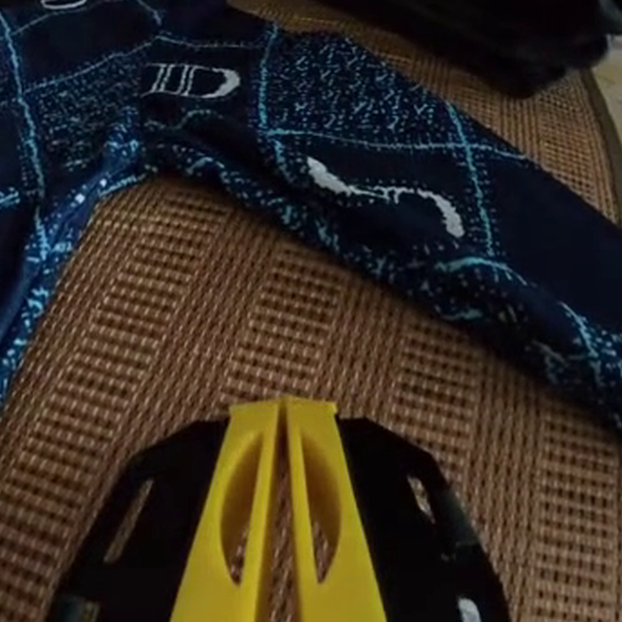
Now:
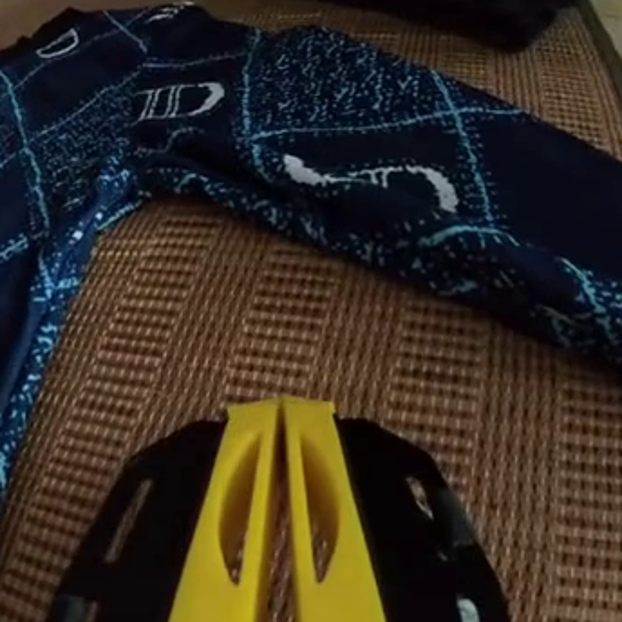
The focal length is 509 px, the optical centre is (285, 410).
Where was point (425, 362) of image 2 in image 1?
[425, 380]
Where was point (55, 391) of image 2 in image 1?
[38, 360]
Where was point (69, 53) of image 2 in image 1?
[76, 9]
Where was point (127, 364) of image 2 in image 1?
[121, 341]
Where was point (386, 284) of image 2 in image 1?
[390, 299]
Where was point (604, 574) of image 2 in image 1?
[576, 589]
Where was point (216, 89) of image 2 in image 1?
[231, 77]
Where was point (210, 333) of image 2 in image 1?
[213, 322]
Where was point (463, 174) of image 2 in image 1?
[470, 207]
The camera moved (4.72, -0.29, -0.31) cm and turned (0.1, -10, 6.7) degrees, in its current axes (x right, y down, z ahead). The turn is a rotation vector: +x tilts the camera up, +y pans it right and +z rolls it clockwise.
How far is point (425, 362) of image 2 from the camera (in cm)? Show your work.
Same point in image 1: (425, 380)
Lens distortion: small
Without the rotation = (425, 380) rotated by (-0.1, 10, -6.7) degrees = (521, 356)
Disparity in x = 521 - 425 = 96 px
Pixels from centre = 521 - 285 = 236 px
Depth = (focal length * move right - pixels from centre * move ahead) / disparity = (509 * 4.72 - 236 * (-0.31)) / 96 = (2402.48 - (-73.16)) / 96 = 2475.64 / 96 = 25.8 cm
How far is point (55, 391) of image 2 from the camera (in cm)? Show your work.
Same point in image 1: (38, 360)
Lens distortion: too large to triangulate
Depth ~ 29.9 cm
